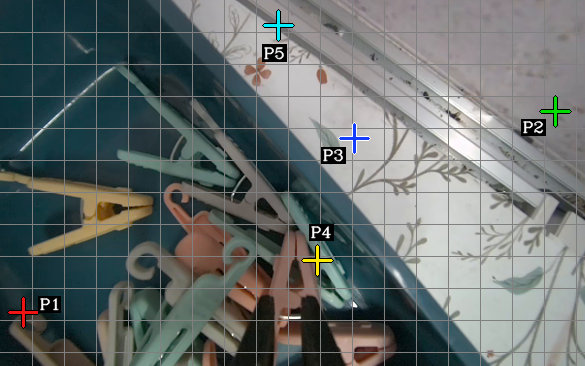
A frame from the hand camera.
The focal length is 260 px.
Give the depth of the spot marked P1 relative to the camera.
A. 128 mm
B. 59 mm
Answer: A.
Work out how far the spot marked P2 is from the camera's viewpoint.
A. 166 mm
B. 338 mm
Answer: A.
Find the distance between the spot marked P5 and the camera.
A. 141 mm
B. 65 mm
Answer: A.
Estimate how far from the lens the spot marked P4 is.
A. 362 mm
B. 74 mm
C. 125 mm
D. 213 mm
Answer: C.
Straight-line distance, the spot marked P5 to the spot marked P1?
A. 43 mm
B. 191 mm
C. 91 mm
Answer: B.
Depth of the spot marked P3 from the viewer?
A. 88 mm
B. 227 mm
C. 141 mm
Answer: C.
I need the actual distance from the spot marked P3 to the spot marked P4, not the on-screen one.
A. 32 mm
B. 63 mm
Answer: B.
